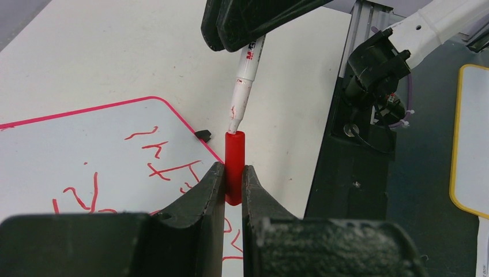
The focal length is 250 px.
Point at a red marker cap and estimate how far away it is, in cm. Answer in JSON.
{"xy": [234, 139], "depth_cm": 12.8}
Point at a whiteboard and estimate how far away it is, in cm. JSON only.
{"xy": [112, 158], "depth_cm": 33.0}
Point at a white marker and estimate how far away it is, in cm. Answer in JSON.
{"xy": [252, 50], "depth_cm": 11.5}
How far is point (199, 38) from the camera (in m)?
0.563
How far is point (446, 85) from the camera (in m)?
0.541
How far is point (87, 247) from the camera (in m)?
0.031
